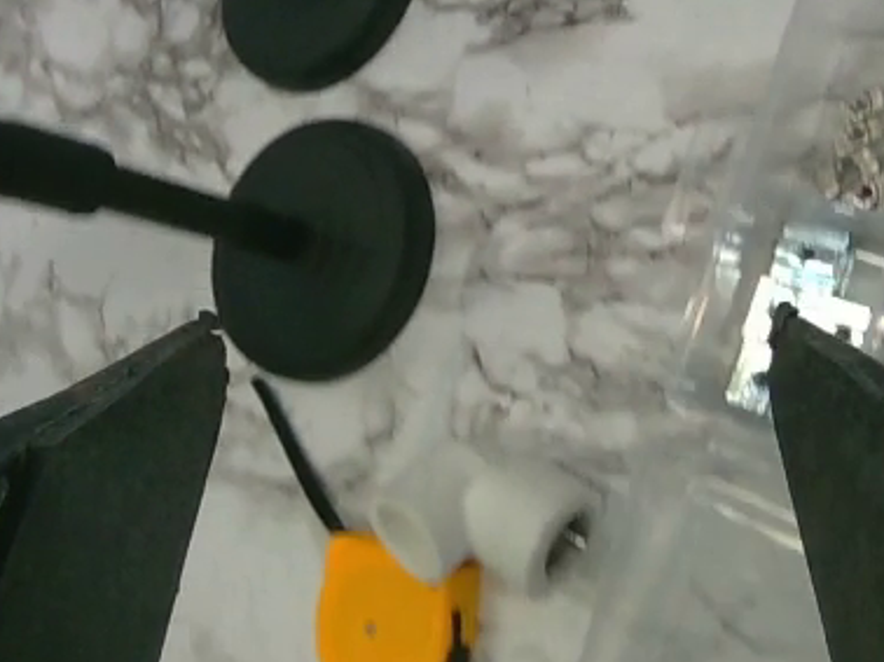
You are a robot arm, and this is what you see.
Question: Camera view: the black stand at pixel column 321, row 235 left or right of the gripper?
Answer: left

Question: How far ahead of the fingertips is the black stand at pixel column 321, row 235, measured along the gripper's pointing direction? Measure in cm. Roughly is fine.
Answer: 15cm

